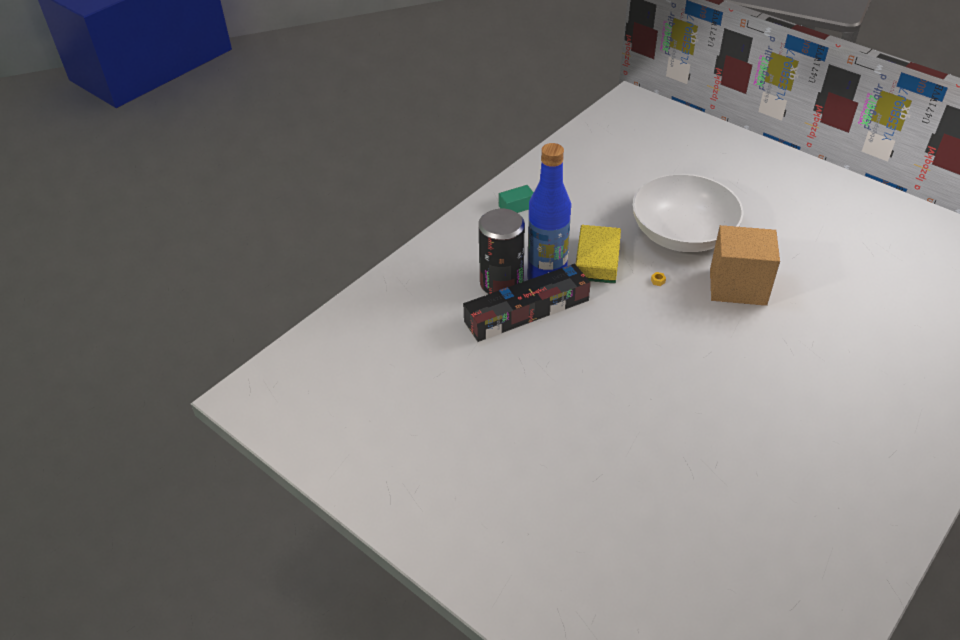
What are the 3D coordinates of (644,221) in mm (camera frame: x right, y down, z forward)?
(261, -156, 1440)

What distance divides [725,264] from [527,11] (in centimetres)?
278.1

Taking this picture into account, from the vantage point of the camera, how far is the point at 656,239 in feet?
4.514

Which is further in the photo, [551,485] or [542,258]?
[542,258]

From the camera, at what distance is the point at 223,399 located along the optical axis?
122.3 centimetres

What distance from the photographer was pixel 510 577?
3.388ft

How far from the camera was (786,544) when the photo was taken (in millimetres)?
1055

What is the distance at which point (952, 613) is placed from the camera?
6.281 ft

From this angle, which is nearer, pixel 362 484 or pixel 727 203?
pixel 362 484

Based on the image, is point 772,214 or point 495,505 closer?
point 495,505

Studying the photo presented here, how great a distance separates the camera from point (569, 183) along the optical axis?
153.8cm

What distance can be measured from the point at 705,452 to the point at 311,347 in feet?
1.828

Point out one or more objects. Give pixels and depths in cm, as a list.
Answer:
- sponge [598, 253]: 136.7 cm
- bottle [549, 216]: 126.0 cm

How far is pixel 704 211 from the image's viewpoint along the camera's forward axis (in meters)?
1.463

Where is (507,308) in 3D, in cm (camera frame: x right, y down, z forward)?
(3.9, -1.6, 127.7)

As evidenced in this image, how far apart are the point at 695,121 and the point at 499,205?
43.5cm

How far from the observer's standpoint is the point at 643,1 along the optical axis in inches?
64.14

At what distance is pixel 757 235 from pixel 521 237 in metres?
0.340
